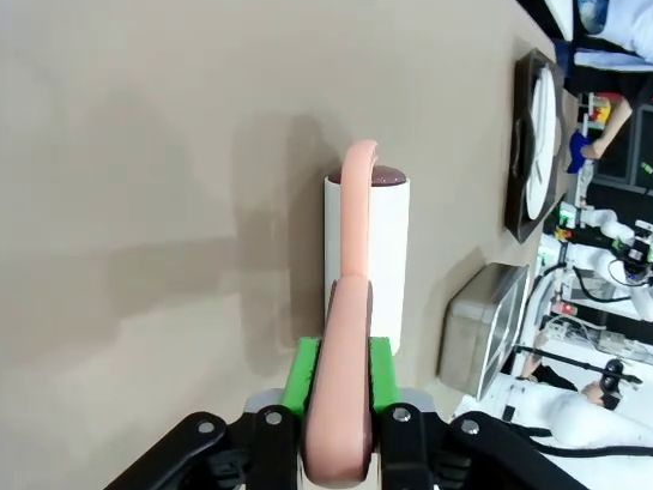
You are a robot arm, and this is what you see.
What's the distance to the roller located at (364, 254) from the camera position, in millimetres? 189 millimetres
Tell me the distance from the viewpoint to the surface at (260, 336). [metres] 0.216 metres
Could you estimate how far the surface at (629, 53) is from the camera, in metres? 1.406 metres
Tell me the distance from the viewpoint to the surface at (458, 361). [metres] 0.445 metres
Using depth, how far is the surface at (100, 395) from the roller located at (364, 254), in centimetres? 12.5 centimetres
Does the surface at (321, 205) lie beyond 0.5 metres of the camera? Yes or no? No
